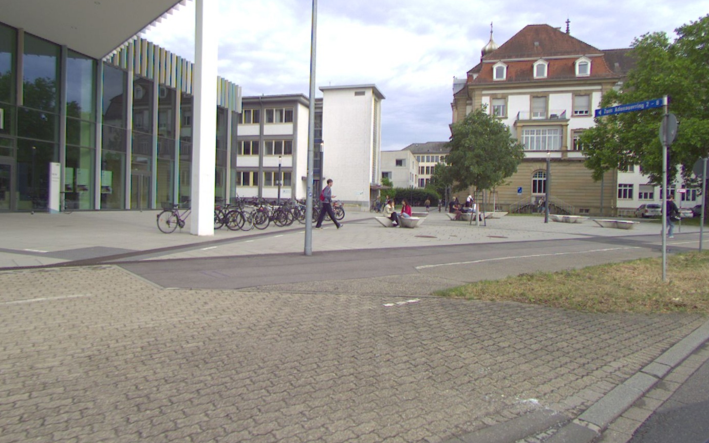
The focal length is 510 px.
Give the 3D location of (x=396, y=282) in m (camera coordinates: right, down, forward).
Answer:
(0.66, 0.95, 8.48)

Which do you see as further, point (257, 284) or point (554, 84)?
point (554, 84)

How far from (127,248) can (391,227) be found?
1216 cm

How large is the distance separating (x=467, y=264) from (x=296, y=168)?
41.9 meters

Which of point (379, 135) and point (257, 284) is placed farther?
point (379, 135)

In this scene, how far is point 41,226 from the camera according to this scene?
15.0 metres

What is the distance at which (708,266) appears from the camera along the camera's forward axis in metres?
12.5

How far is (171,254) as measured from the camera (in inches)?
404

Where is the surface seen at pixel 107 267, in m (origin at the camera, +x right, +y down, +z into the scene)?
(-4.11, 0.75, 8.10)

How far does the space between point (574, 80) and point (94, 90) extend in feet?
172

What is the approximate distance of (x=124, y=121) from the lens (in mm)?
27948

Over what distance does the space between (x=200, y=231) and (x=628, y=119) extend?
134ft

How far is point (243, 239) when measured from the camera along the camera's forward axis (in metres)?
14.2

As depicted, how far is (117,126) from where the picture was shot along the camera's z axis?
2727cm

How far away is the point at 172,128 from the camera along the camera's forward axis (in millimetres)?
32724

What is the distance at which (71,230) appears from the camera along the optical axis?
46.5 ft

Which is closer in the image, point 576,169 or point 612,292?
point 612,292

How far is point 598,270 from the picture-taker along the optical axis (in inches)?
432

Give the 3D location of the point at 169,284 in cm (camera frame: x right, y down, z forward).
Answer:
(-269, 88, 718)

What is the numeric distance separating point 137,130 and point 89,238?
60.9 ft

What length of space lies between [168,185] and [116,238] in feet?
69.6

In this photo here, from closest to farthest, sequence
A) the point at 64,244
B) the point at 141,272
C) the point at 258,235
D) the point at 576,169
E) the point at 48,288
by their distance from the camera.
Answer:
the point at 48,288
the point at 141,272
the point at 64,244
the point at 258,235
the point at 576,169

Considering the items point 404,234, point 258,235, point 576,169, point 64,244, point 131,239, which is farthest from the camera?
point 576,169
